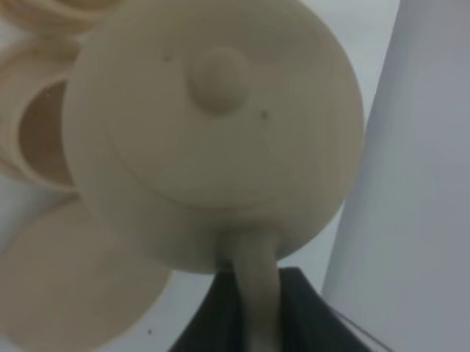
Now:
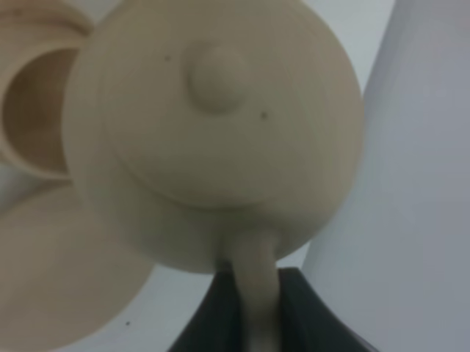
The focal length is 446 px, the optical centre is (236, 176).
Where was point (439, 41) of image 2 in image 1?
[446, 46]
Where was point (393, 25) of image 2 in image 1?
[400, 34]
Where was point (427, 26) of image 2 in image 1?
[432, 32]
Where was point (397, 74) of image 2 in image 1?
[408, 81]
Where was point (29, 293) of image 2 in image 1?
[53, 301]
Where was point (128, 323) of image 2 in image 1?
[150, 331]
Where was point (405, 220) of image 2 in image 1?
[427, 226]
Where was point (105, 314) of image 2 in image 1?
[127, 321]
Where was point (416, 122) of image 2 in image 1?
[430, 127]
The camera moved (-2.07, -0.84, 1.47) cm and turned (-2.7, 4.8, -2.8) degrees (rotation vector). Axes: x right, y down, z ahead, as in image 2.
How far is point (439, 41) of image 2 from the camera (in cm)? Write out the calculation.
Same point in image 1: (446, 46)
Lens distortion: small
With the camera's turn undone = (446, 46) rotated by (2.7, -4.8, 2.8) degrees = (411, 37)
Disparity in x = 411 - 439 = -28 px
Pixels from centre = 411 - 236 = 175 px
Depth = (focal length * move right - pixels from centre * move ahead) / disparity = (446 * (-2.07) - 175 * 1.47) / (-28) = (-923.22 - 257.25) / (-28) = -1180.47 / (-28) = 42.2 cm
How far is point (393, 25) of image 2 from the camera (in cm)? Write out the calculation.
Same point in image 1: (400, 34)
Lens distortion: small
With the camera's turn undone = (400, 34) rotated by (2.7, -4.8, 2.8) degrees = (368, 22)
Disparity in x = 368 - 393 = -25 px
Pixels from centre = 368 - 236 = 132 px
Depth = (focal length * move right - pixels from centre * move ahead) / disparity = (446 * (-2.07) - 132 * 1.47) / (-25) = (-923.22 - 194.04) / (-25) = -1117.26 / (-25) = 44.7 cm
